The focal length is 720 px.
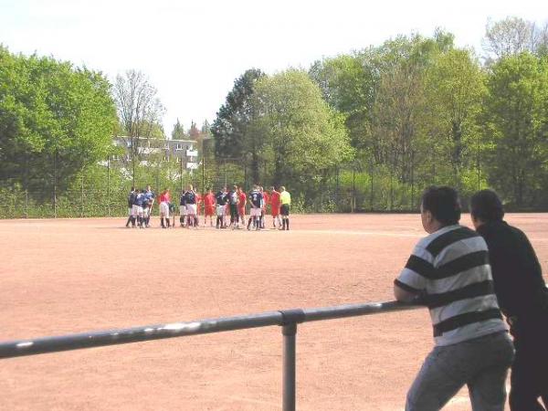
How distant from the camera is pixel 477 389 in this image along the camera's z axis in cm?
368

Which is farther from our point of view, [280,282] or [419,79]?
[419,79]

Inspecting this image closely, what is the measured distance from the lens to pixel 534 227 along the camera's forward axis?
1237 inches

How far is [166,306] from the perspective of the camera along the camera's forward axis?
10.9 m

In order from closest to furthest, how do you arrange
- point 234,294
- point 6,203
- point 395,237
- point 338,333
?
1. point 338,333
2. point 234,294
3. point 395,237
4. point 6,203

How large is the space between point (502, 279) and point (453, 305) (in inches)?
28.8

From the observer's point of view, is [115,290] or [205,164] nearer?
[115,290]

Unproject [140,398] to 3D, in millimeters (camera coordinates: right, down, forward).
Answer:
(-1151, 1662, 6227)

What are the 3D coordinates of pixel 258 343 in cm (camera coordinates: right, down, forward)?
(-19, 161, 841)

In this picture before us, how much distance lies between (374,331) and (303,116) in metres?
53.6

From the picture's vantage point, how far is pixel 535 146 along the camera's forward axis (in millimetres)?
54156

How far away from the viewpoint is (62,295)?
482 inches

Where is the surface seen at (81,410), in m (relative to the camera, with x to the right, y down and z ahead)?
(-1.58, 1.68, 5.93)

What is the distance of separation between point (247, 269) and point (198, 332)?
43.7 feet

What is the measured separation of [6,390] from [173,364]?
1.65 metres

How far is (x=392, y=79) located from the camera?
216 ft

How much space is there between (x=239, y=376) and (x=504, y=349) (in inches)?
147

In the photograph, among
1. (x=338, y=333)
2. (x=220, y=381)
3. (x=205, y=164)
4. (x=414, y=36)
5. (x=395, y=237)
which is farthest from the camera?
(x=414, y=36)

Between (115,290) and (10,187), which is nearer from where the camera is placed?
(115,290)

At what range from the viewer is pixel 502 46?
68.4m

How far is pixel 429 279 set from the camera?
352cm

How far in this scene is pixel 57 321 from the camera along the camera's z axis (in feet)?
31.6

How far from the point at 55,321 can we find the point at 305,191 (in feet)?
168
